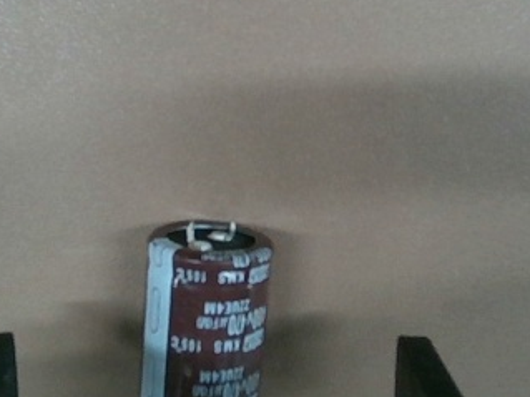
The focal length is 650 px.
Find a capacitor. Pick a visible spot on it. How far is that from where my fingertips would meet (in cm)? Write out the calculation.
Where the fingertips would meet: pixel (205, 371), depth: about 16.4 cm
Capacitor: pixel (210, 266), depth: about 14.3 cm
Ahead = object depth - fingertip depth = 14.3 - 16.4 = -2.1 cm
Right of the fingertips: about 0.2 cm
Down from the fingertips: about -3.2 cm
Straight-line distance = sqrt(ahead^2 + right^2 + down^2) = sqrt((-2.1)^2 + 0.2^2 + (-3.2)^2) = 3.8 cm
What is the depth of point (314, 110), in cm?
16.7
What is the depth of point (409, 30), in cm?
16.5
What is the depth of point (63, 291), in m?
0.173
